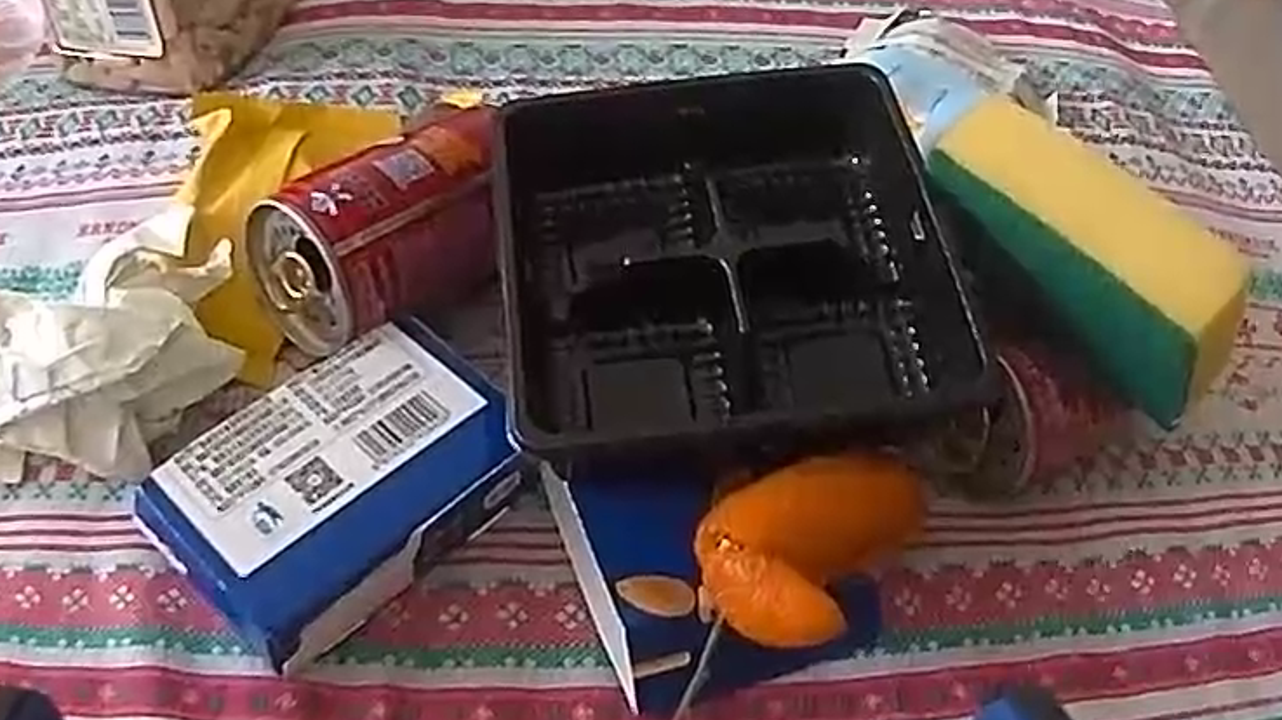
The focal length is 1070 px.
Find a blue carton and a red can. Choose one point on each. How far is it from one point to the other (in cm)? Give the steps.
Blue carton: pixel (333, 487), depth ≈ 25.5 cm
Red can: pixel (367, 226), depth ≈ 27.7 cm
Gap in the image plane ≈ 6.7 cm
Depth gap = 27.7 − 25.5 = 2.2 cm
Straight-line distance = √(gap in the image plane² + depth gap²) = √(6.7² + 2.2²) = 7.1 cm
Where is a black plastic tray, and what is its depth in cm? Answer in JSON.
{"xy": [733, 261], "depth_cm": 26.0}
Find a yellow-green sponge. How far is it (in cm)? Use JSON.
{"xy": [1095, 258], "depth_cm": 22.2}
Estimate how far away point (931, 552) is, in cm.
26.7
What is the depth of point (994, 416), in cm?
25.9
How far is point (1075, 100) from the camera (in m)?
0.395
